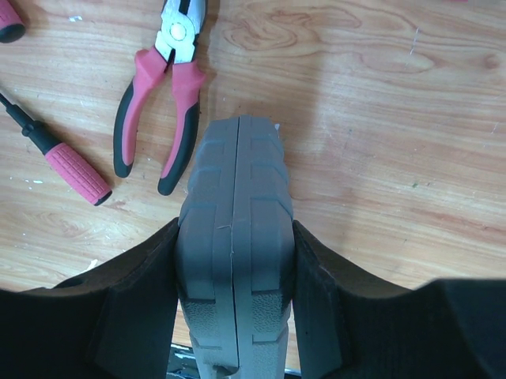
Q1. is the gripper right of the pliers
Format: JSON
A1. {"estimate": true}

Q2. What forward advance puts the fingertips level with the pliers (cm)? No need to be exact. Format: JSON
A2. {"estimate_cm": 11}

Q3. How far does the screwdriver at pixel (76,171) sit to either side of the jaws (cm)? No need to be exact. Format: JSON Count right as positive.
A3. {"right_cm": -13}

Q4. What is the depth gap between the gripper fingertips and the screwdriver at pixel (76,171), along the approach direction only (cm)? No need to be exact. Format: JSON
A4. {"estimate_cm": 8}

